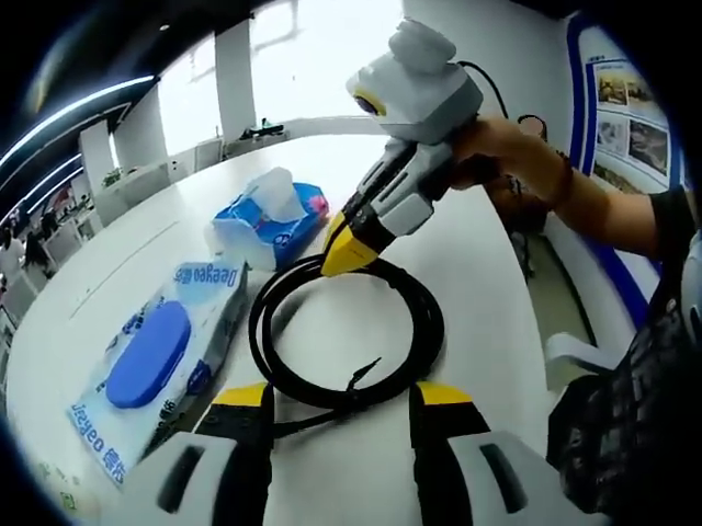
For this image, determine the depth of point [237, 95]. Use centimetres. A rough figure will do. 178 cm
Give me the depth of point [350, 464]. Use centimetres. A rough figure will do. 9 cm
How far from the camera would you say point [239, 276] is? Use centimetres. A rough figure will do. 18 cm
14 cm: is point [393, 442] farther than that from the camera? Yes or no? No
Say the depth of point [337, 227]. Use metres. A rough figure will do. 0.18 m
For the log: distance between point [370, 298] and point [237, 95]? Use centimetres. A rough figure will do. 289 cm
